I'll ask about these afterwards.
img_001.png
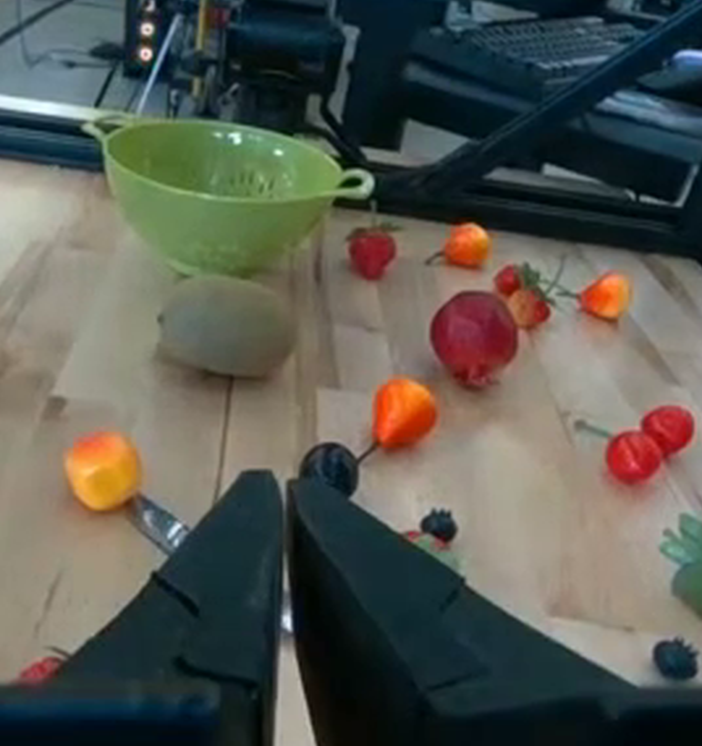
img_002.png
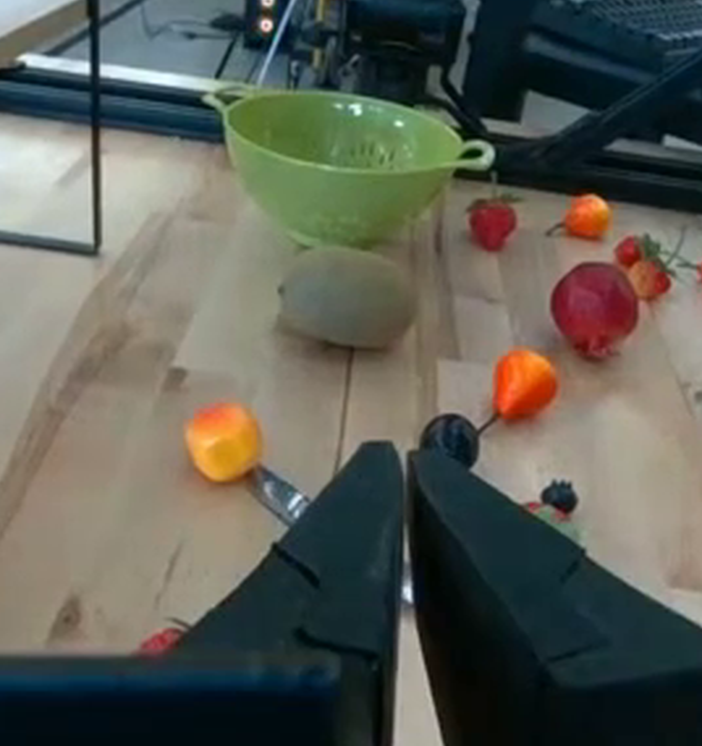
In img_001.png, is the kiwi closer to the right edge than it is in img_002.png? no
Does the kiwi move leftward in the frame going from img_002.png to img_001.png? yes
